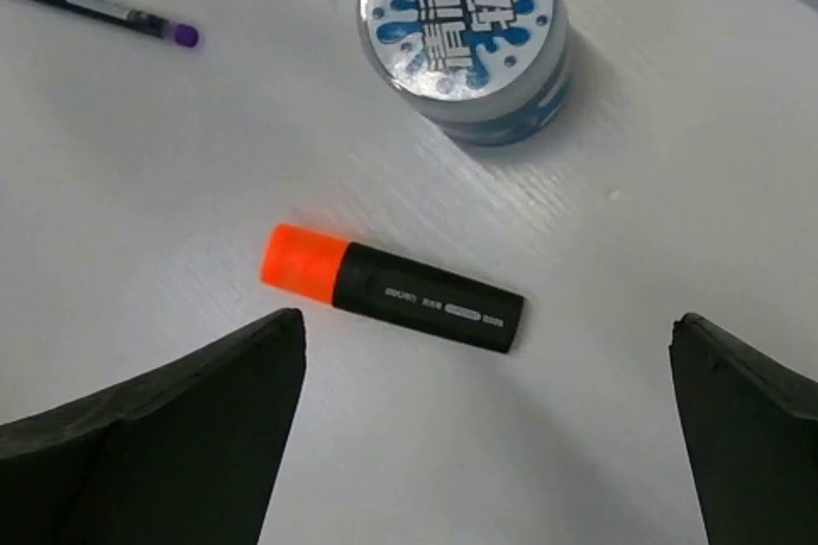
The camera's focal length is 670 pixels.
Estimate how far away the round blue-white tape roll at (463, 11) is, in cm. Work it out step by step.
Actual size ≈ 6.3 cm
Edges: (363, 47), (564, 7)
Apparent size = √((564 - 363)² + (47 - 7)²) = 205 px
Distance = focal length · actual size / apparent size = 670 · 6.3 / 205 = 20.6 cm
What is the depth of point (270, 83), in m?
0.281
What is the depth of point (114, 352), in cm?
28.9
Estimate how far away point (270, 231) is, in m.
0.280
